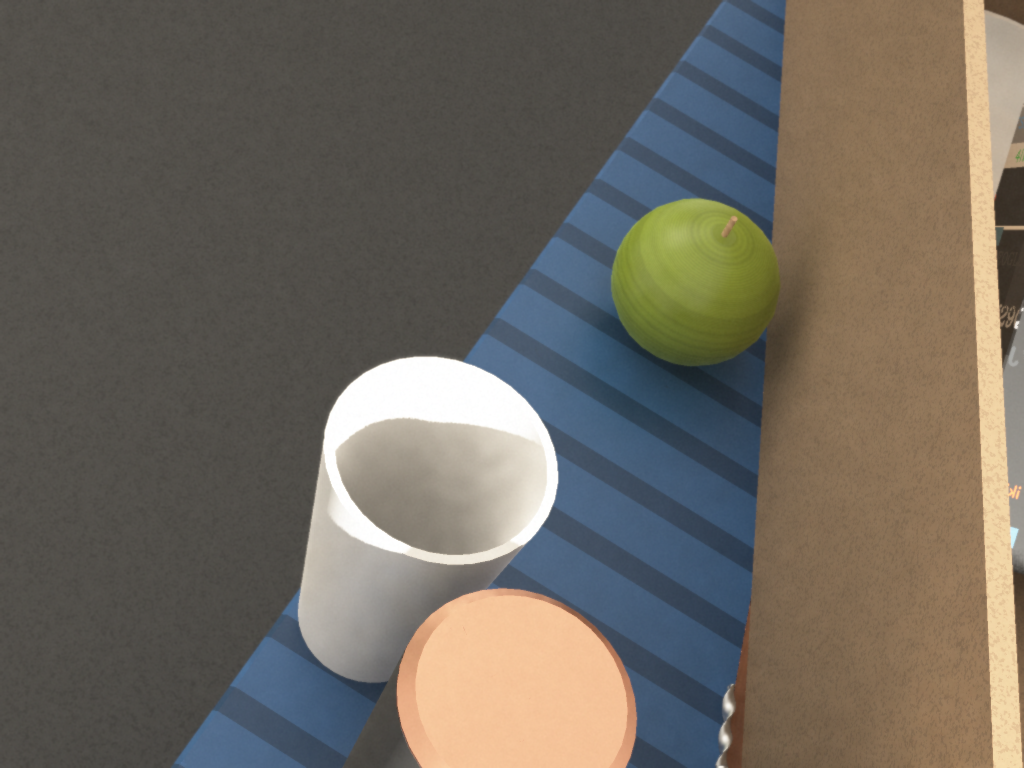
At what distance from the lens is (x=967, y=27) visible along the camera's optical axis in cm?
55.5

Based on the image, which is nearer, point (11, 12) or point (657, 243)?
point (657, 243)

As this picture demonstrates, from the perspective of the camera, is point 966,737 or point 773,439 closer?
point 966,737

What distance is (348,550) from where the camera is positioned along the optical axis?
0.471 metres

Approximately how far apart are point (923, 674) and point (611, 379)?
22.9cm

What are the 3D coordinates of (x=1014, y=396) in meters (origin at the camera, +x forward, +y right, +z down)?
(0.585, 0.182, 0.005)

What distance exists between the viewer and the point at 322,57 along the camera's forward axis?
192.4 centimetres

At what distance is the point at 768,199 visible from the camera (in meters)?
0.728

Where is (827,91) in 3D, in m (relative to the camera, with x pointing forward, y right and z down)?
(0.694, 0.135, -0.126)

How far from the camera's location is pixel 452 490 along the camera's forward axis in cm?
53.2

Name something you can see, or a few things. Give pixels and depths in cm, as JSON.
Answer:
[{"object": "cup", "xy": [424, 490], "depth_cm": 53.8}]

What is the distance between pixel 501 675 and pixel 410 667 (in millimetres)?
24

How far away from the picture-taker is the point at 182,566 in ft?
4.972

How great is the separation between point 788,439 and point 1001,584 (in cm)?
19.4

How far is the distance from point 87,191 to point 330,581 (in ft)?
4.317

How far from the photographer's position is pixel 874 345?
0.554 metres

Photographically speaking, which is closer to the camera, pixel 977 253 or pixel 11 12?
pixel 977 253

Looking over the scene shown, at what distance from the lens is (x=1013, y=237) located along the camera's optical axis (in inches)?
23.82
